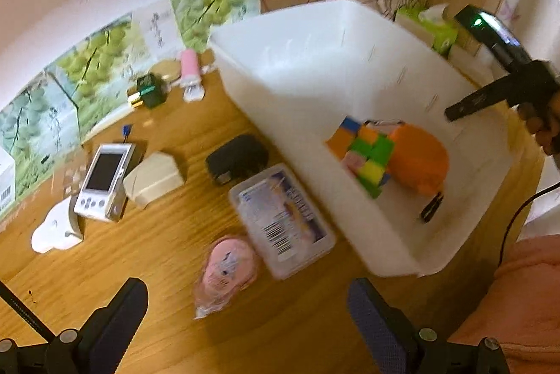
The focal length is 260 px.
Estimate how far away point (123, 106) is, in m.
0.32
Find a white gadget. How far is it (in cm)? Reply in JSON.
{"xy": [57, 227], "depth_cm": 24.2}
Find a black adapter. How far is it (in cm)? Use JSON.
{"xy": [237, 158], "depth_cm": 24.5}
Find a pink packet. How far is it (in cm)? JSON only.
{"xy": [226, 269], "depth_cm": 21.2}
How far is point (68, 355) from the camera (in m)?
0.06
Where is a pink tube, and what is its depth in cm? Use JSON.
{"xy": [191, 72], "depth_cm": 30.1}
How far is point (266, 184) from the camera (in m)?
0.22
